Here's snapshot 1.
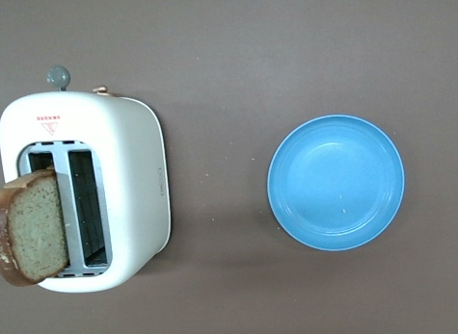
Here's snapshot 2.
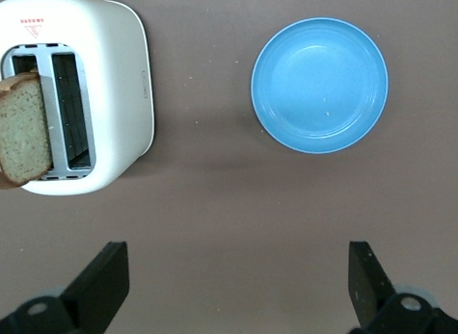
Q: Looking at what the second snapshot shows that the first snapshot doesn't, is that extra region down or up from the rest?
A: Down
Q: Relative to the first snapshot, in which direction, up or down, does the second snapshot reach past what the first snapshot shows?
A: Down
